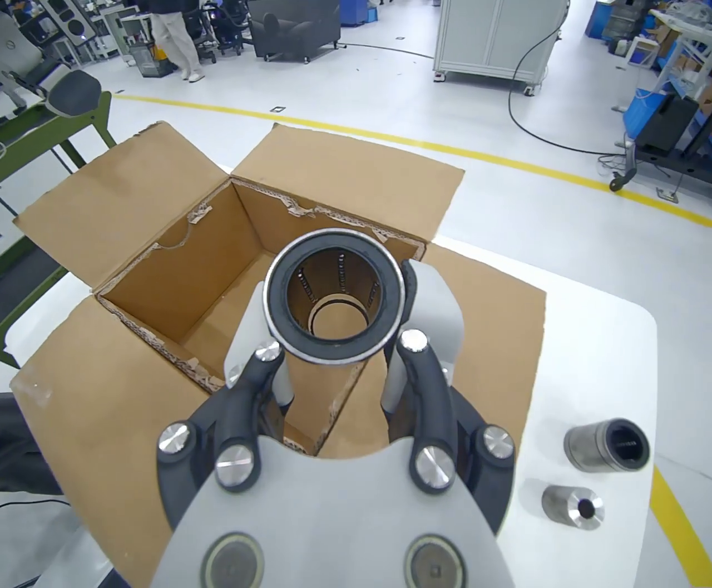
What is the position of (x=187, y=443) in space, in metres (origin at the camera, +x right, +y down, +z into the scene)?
(-0.041, 0.042, 0.067)

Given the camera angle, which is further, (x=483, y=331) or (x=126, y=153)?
(x=126, y=153)

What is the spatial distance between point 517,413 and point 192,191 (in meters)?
0.433

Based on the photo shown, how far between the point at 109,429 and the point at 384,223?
0.312m

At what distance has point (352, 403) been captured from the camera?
19.7 cm

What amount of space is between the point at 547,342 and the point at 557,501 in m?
0.200

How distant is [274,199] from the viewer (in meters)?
0.359

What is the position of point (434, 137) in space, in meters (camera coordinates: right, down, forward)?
(0.677, -1.079, 1.935)

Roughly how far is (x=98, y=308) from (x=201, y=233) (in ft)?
0.506

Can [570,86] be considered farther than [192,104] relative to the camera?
No

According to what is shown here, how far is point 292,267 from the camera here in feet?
0.317

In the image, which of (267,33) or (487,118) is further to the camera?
(267,33)

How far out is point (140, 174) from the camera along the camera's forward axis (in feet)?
1.086

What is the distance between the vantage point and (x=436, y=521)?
49 mm

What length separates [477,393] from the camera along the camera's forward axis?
0.194 meters

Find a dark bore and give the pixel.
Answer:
(629, 445)

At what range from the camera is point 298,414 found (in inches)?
13.11

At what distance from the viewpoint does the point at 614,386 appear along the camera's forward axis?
319 mm
